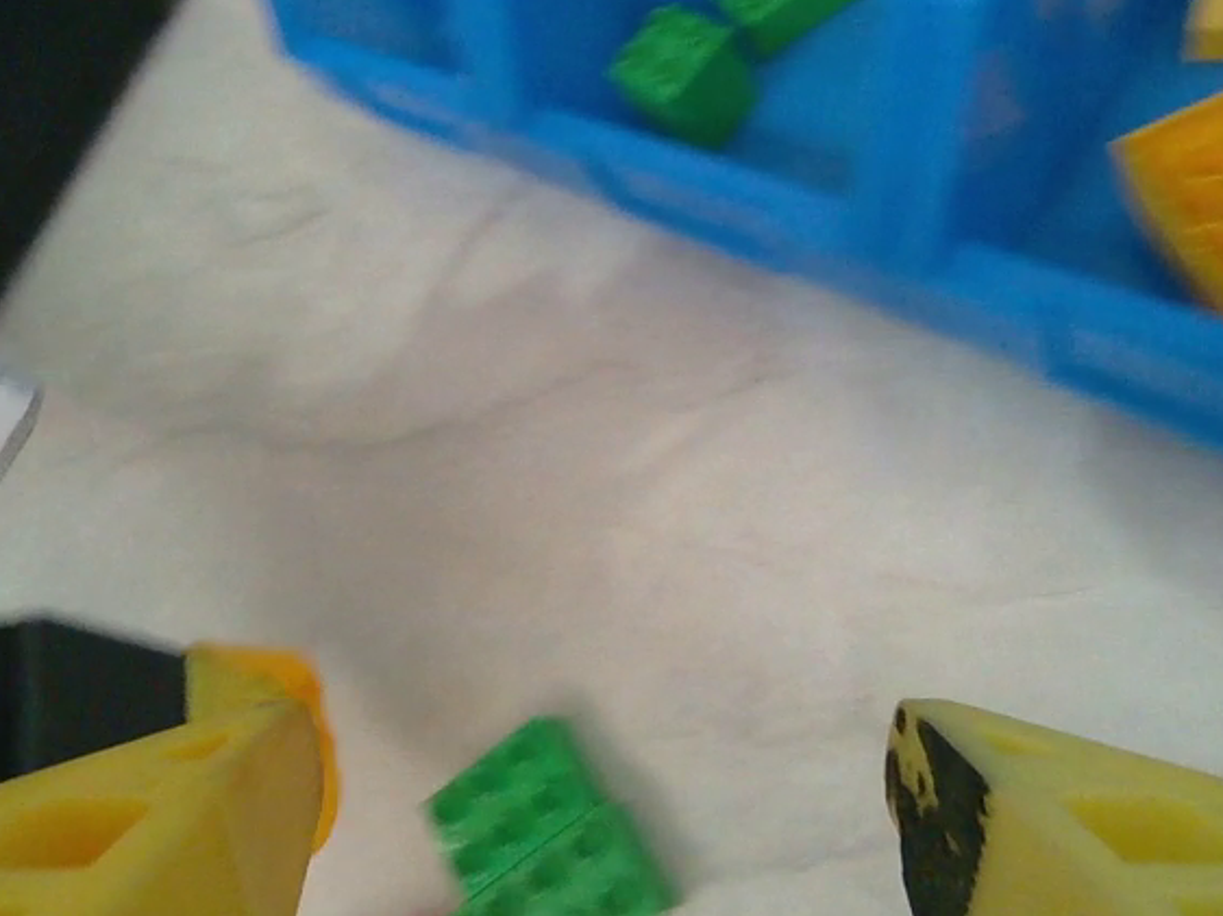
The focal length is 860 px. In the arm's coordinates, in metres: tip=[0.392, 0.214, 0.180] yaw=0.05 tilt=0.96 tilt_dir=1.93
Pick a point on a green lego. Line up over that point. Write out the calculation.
Green lego: at (545, 845)
Where the gripper would land: (847, 787)
Gap right in the image ≈ -0.084 m
Gap up in the image ≈ -0.014 m
Image right, in the arm's axes = (cos(yaw), sin(yaw)) = (cos(0.05), sin(0.05)) = (0.999, 0.050)
Image up, in the arm's axes = (-sin(yaw), cos(yaw)) = (-0.050, 0.999)
Move = gap right × image right + gap up × image up = -0.084 × (0.999, 0.050) + (-0.014) × (-0.050, 0.999) = (-0.083, -0.018) m
Goal = tip + move = (0.392, 0.214) + (-0.083, -0.018) = (0.309, 0.196) m
Length of the move = √((-0.083)² + (-0.018)²) = 0.085 m
Already lined up (within 0.02 m)? 0.085 ≥ 0.02, so no
